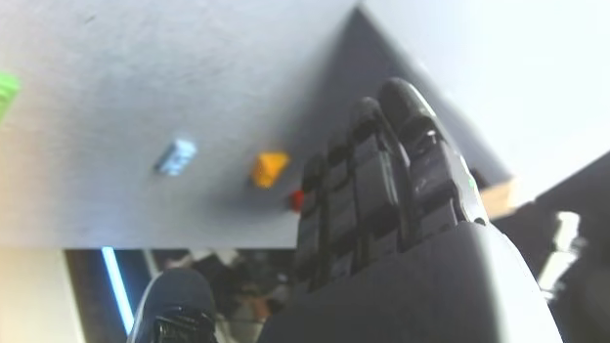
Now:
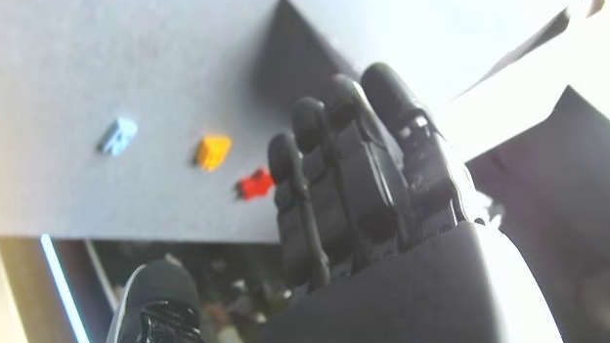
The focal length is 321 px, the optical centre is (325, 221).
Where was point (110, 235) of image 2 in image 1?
[163, 245]
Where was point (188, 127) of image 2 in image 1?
[246, 145]
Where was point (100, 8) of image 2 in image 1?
[161, 27]
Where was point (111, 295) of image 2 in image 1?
hidden
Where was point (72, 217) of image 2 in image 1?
[128, 231]
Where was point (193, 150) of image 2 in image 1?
[248, 168]
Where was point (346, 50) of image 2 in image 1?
[436, 73]
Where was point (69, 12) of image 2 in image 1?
[129, 33]
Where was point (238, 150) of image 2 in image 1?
[293, 165]
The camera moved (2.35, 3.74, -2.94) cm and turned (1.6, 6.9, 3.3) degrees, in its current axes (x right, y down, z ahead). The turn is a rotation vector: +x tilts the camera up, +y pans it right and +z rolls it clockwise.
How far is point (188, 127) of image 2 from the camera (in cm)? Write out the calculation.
Same point in image 1: (246, 145)
Lens distortion: small
Corrected for the turn = (246, 145) rotated by (-1.6, -6.9, -3.3) degrees = (200, 158)
Shift in y = 158 - 127 = 31 px
Pixels from centre = 158 - 221 = -63 px
Depth = (focal length * move down - pixels from centre * move ahead) / shift = (321 * 3.74 - (-63) * (-2.94)) / 31 = (1200.54 - 185.22) / 31 = 1015.32 / 31 = 32.8 cm
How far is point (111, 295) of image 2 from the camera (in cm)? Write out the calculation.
Same point in image 1: hidden, so can't triangulate
Estimated depth ~ 59.7 cm
